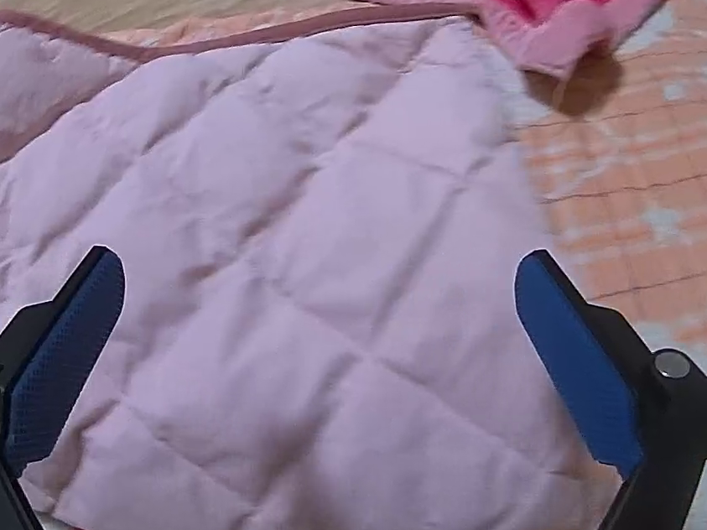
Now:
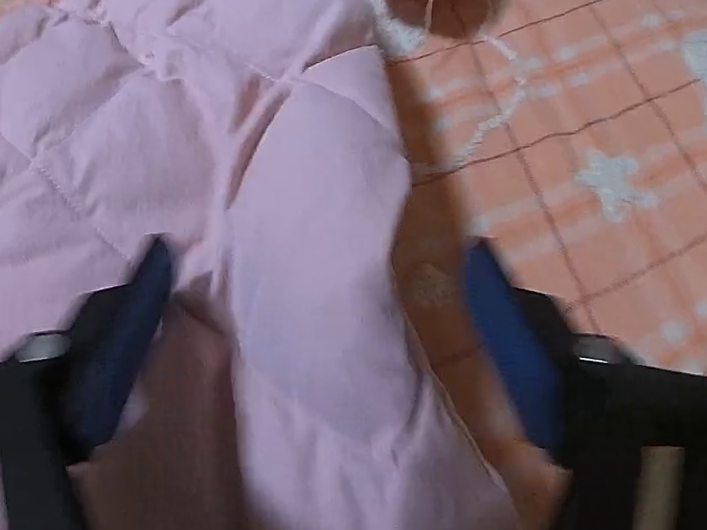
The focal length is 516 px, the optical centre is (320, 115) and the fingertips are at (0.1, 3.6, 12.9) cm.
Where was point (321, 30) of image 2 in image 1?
[474, 101]
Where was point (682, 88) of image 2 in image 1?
out of view
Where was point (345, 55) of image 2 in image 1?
[491, 121]
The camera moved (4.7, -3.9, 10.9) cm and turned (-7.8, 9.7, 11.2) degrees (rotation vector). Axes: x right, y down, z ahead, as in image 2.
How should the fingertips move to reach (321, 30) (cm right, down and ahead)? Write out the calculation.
Match in image 1: (474, 101)
Lens distortion: too large to triangulate
Depth by eye ≈ 16.3 cm
Right of the camera = (x - centre x) * depth / focal length = (321 - 320) * 16.3 / 516 = 0.0 cm
Down from the camera = (y - centre y) * depth / focal length = (30 - 115) * 16.3 / 516 = -2.7 cm
From the fingertips = (right, down, depth) - fingertips = (0.0, -2.7, 16.3) - (0.1, 3.6, 12.9) = (-0.1, -6.3, 3.4) cm
Between the fingers? no
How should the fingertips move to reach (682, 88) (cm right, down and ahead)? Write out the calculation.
Match in image 1: out of view, so can't triangulate
Depth by eye ≈ 21.9 cm
Right of the camera ≈ 18.8 cm
Down from the camera ≈ -1.4 cm
From the fingertips = (right, down, depth) - fingertips = (18.8, -1.4, 21.9) - (0.1, 3.6, 12.9) = (18.7, -5.0, 9.0) cm
Between the fingers? no
